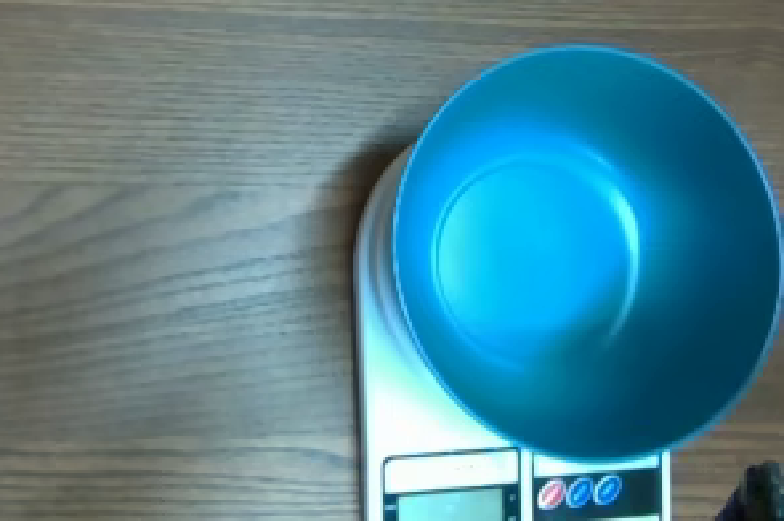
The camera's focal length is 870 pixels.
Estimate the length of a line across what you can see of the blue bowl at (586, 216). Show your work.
True span ~ 16.6 cm
Edge pixels: (589, 46), (589, 458)
Apparent span = 458 - 46 = 412 px
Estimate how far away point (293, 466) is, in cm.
41.1
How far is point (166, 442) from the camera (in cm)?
40.3
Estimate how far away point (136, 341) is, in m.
0.407
